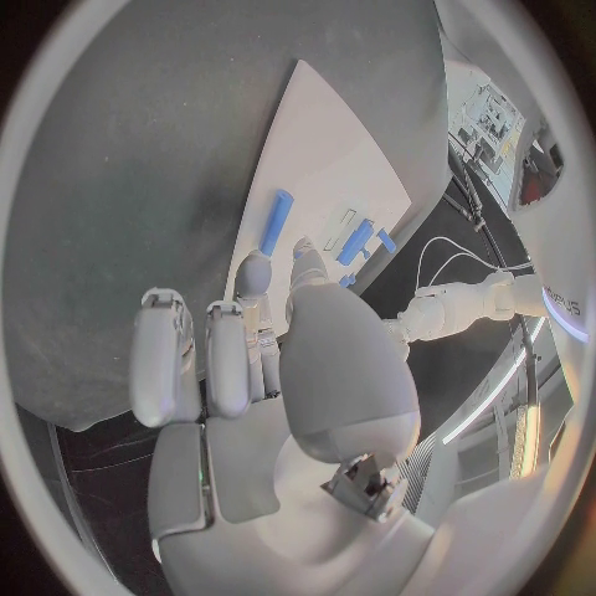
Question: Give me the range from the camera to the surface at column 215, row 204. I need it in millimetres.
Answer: 103 millimetres.

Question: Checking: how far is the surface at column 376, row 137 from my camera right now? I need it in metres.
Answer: 0.128 metres.

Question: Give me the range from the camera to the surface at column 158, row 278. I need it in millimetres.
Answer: 111 millimetres.

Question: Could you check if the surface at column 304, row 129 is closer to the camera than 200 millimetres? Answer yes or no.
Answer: Yes.

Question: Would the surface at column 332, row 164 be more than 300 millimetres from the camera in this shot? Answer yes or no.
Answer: No.

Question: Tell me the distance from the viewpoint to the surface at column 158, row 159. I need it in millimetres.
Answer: 60 millimetres.

